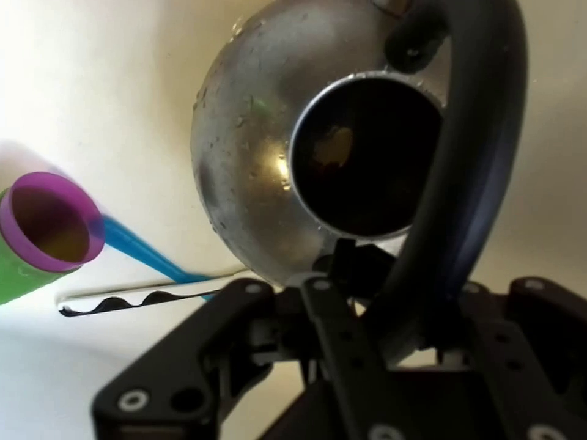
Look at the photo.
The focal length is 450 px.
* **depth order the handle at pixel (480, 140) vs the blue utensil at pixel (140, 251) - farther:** the blue utensil
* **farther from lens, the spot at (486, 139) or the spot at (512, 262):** the spot at (512, 262)
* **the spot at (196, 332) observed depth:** 10.3 cm
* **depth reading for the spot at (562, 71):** 33.2 cm
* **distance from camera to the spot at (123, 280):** 39.6 cm
